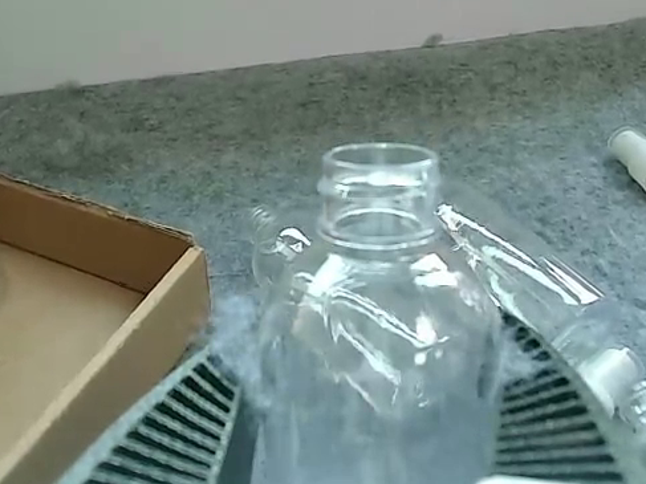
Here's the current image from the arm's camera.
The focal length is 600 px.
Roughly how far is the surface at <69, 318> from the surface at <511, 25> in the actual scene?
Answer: 16.7in
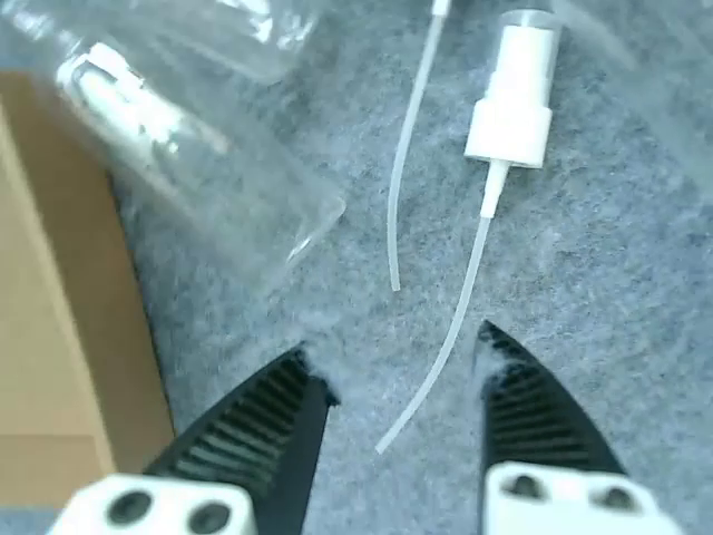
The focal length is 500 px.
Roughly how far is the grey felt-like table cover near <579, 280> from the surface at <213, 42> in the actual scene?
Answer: 5.8in
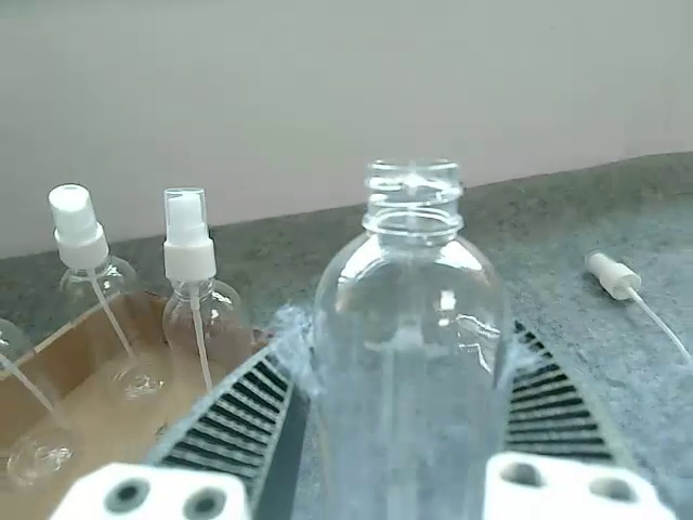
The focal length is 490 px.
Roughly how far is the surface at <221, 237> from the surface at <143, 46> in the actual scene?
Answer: 7.2in
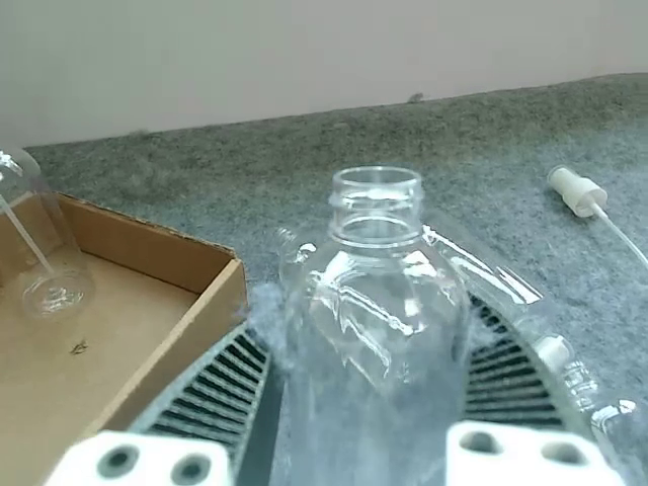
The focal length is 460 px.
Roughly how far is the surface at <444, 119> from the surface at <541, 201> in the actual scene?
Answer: 6.7in
